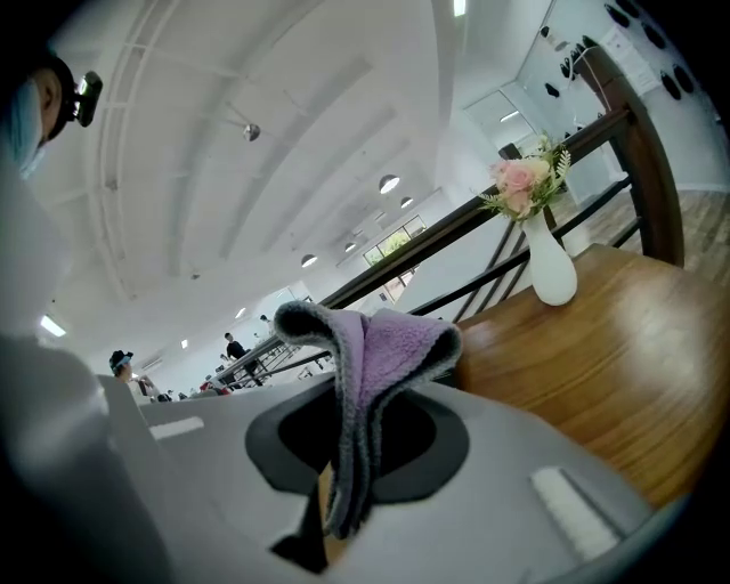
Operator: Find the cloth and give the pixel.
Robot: (382, 349)
